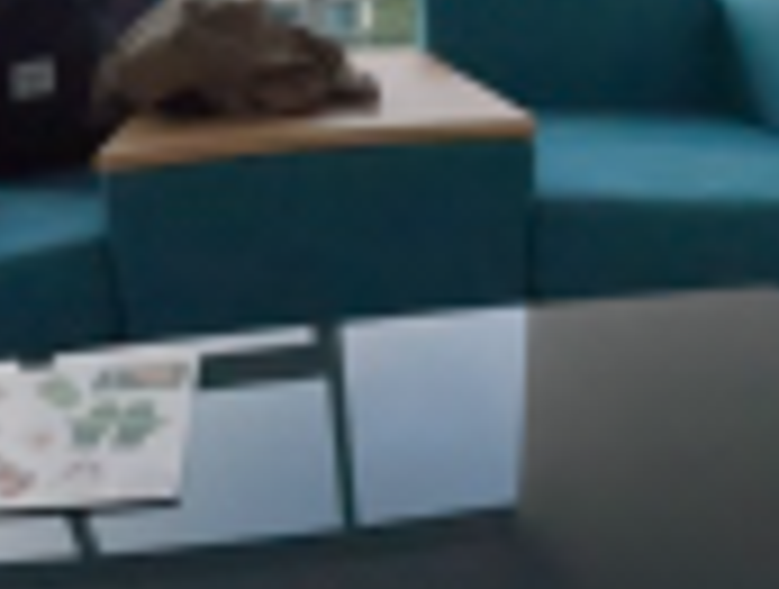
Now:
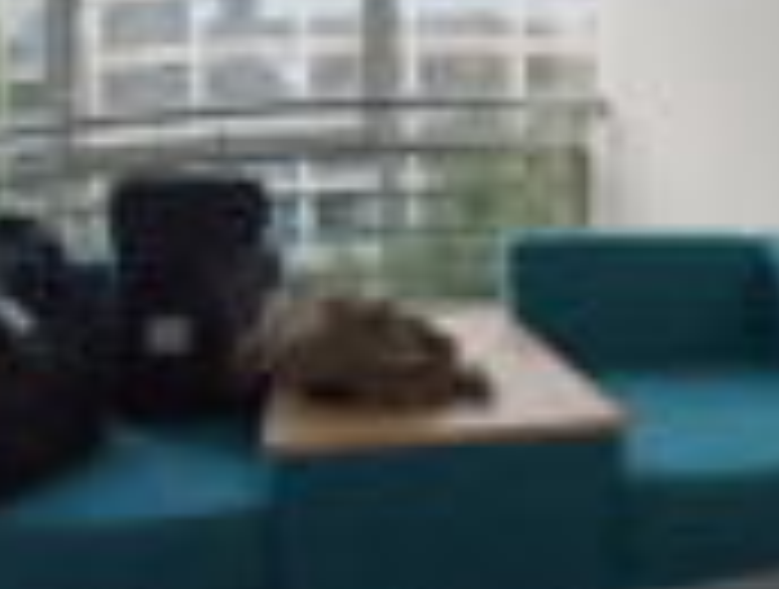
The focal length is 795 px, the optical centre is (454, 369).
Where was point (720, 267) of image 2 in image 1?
[663, 9]
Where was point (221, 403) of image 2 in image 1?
[86, 144]
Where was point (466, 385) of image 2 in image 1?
[348, 92]
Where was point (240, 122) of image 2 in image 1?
out of view
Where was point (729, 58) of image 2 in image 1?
out of view
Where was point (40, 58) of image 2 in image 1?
out of view
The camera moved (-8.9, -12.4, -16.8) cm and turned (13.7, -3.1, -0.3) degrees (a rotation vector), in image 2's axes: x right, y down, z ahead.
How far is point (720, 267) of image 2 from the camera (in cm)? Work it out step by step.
In image 1: (663, 9)
Lens distortion: too large to triangulate
Estimated depth ≈ 165.8 cm
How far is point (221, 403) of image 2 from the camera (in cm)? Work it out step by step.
In image 1: (86, 144)
Lens distortion: too large to triangulate
Estimated depth ≈ 131.5 cm
